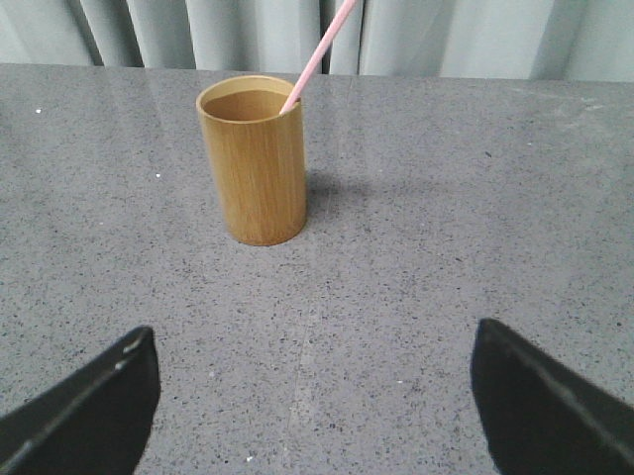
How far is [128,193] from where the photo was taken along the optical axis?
0.505 metres

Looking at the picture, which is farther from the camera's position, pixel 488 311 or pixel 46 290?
pixel 46 290

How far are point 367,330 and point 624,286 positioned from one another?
21.3 centimetres

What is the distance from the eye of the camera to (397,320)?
14.82 inches

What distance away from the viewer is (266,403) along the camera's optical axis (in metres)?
0.328

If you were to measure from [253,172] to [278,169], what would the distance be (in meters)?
0.021

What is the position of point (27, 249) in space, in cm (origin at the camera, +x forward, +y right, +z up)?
(44.6, -25.9, -2.2)

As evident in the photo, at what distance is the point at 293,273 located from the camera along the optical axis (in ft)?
1.361

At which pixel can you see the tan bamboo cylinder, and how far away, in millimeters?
(255, 159), 375 millimeters

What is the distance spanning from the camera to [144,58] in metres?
0.736

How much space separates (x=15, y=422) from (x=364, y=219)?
0.404 metres

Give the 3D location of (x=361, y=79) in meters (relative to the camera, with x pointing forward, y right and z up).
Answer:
(0.686, 0.066, 0.205)

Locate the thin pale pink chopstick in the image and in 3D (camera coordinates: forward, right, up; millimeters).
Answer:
(317, 54), at (352, 3, 123)

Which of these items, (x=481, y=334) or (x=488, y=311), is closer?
(x=481, y=334)

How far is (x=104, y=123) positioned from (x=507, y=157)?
48.3 centimetres

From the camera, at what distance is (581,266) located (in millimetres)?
414

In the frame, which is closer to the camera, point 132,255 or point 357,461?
point 357,461

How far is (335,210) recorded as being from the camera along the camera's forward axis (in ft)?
1.563

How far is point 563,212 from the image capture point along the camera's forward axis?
0.467 meters
